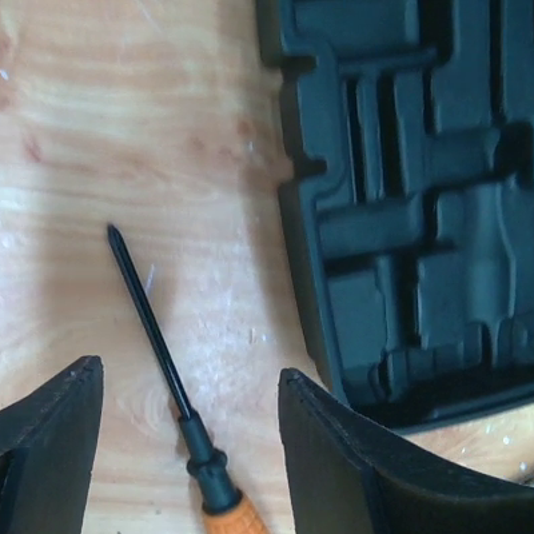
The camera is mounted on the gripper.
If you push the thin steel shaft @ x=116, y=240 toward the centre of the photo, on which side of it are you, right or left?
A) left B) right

A)

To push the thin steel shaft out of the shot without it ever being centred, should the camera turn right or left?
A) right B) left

A)

